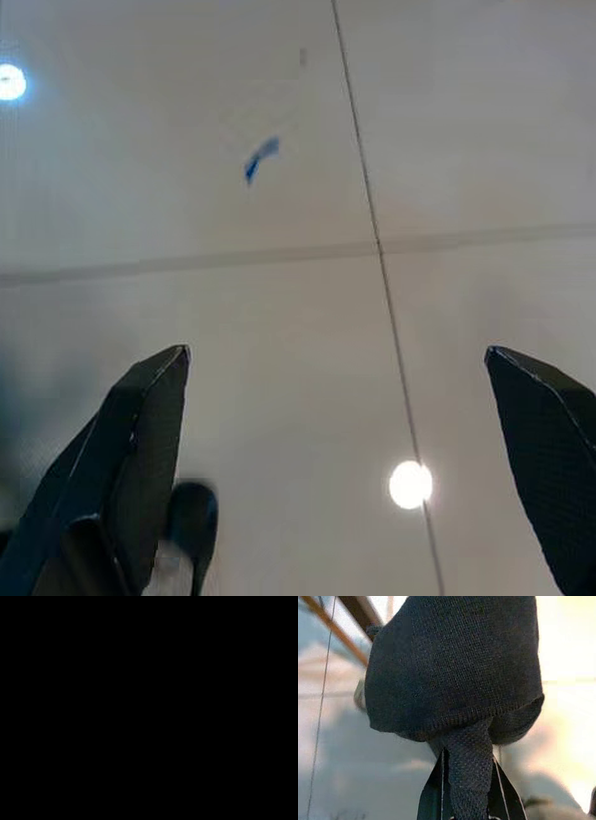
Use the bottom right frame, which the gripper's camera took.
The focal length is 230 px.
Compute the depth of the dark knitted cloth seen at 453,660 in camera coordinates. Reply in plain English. Maybe 2.9 inches.
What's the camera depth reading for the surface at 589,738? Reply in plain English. 24.8 inches, roughly.
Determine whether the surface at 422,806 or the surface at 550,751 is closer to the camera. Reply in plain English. The surface at 422,806 is closer.
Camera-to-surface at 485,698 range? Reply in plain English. Looks like 2.9 inches.
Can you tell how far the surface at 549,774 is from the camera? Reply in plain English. Looks like 24.2 inches.
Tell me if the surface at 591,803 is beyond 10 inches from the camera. yes
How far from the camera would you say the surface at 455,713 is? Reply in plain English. Roughly 2.9 inches.
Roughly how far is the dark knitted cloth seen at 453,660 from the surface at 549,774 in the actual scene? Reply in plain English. Close to 25.1 inches.
